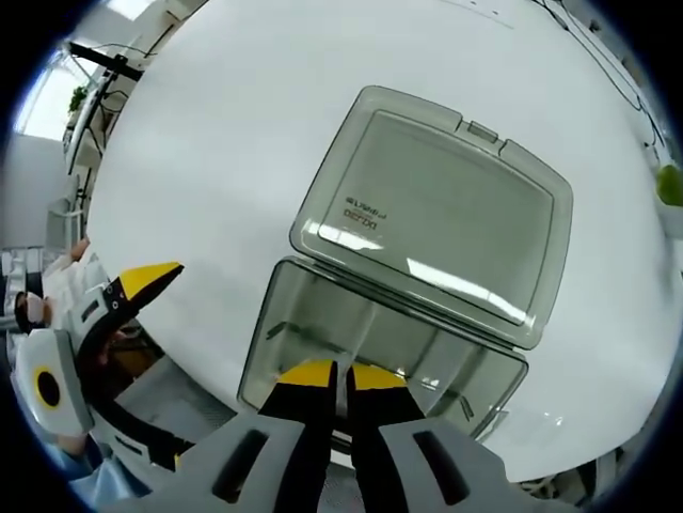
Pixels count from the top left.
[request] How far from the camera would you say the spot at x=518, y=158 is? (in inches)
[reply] Roughly 3.9 in.
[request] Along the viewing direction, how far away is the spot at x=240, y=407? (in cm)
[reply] Roughly 18.4 cm.
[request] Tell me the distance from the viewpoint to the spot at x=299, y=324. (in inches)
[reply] Maybe 6.4 in.
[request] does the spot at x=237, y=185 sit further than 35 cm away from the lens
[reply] no
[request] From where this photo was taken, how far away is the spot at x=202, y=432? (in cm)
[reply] Roughly 15.9 cm.
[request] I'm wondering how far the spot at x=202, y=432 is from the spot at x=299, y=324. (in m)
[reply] That's roughly 0.188 m.
